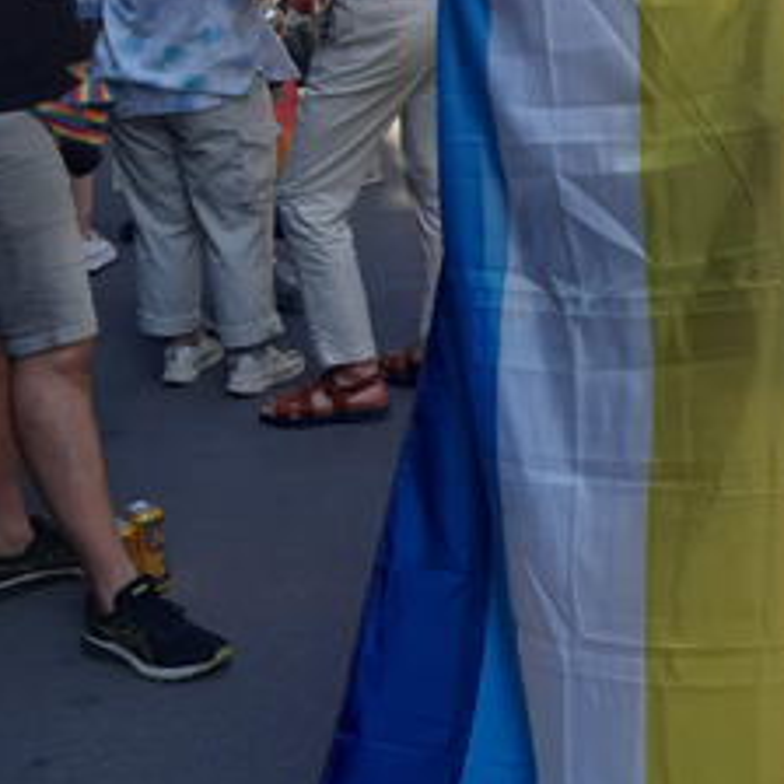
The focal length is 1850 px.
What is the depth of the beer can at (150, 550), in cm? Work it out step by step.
Endpoints: (149, 502), (159, 587)
True span ≈ 17.4 cm
Span in pixels = √((159 − 149)² + (587 − 502)²) = 86 px
Distance from the camera = focal length × true span ÷ span in pixels = 1850 × 17.4 ÷ 86 = 374.3 cm
